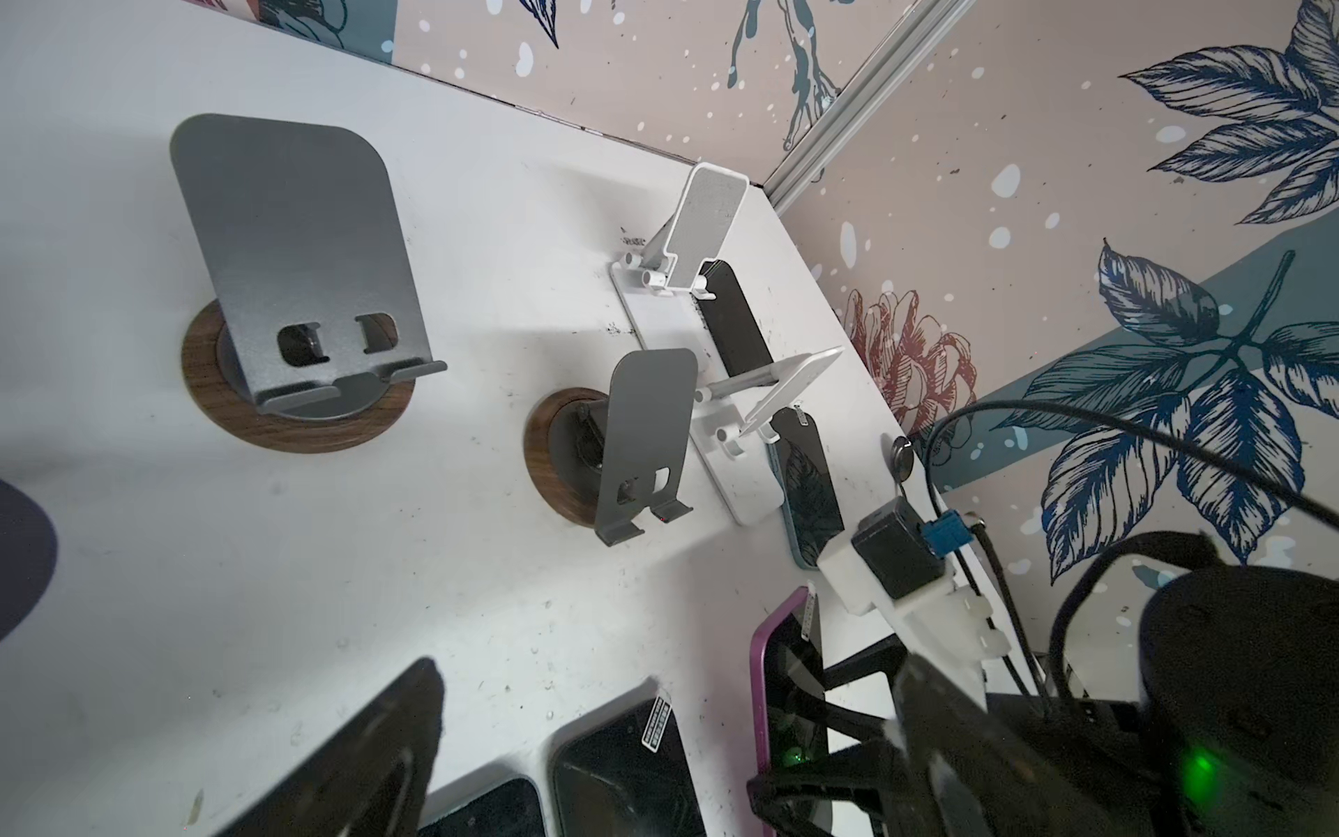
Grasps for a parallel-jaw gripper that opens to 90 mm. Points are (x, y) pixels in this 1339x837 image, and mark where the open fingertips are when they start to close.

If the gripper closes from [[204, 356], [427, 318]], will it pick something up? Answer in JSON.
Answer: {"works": true}

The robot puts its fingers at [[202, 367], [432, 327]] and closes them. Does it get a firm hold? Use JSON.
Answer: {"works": true}

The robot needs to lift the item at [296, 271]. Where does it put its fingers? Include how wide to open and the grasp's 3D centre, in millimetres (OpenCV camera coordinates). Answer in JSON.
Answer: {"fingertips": [[174, 312], [426, 285]], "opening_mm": 90, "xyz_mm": [-147, -44, 200]}

